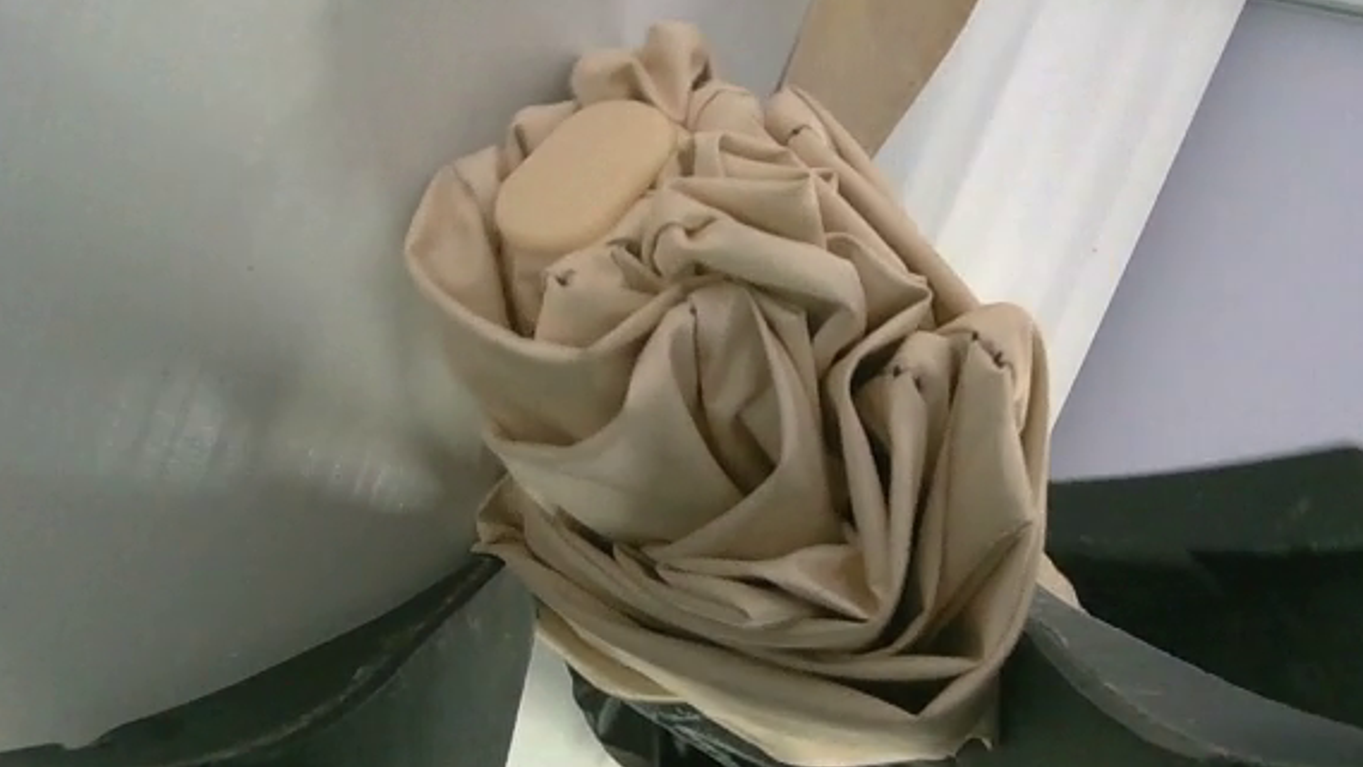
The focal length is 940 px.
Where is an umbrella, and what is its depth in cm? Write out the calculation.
Pixel: (750, 463)
Opposite edges: (470, 156), (998, 692)
Size in pixels = √((998 − 470)² + (692 − 156)²) = 752 px
Physical size ≈ 8.7 cm
Distance = focal length × physical size ÷ size in pixels = 940 × 8.7 ÷ 752 = 10.9 cm
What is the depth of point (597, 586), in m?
0.118
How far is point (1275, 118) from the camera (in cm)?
73.1
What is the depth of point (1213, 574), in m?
0.172
